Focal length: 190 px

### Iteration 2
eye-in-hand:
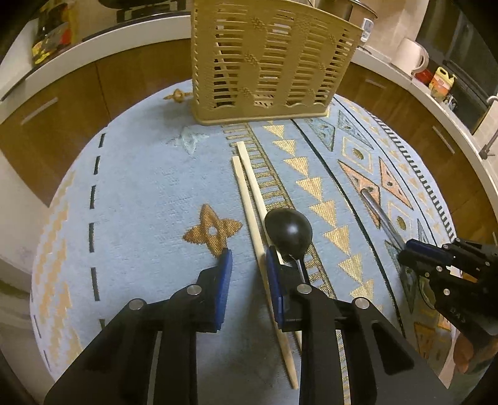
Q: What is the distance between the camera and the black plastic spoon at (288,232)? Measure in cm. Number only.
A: 13.4
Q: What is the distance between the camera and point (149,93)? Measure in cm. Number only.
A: 32.4
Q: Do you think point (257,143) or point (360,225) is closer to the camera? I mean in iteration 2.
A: point (360,225)

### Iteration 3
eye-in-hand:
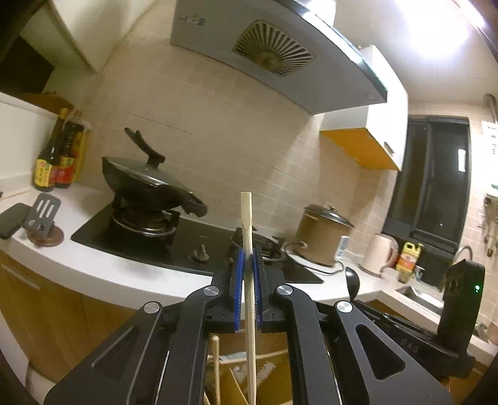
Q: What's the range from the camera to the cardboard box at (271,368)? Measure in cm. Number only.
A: 19.1
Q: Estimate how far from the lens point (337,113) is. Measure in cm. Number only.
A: 95.1
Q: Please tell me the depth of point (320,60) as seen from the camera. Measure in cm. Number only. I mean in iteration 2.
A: 15.4
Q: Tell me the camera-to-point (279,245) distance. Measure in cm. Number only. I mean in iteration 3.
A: 76.9
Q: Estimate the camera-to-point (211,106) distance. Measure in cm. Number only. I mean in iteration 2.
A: 18.0
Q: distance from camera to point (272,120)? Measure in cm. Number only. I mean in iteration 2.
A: 21.6
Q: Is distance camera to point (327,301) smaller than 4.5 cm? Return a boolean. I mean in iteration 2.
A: false
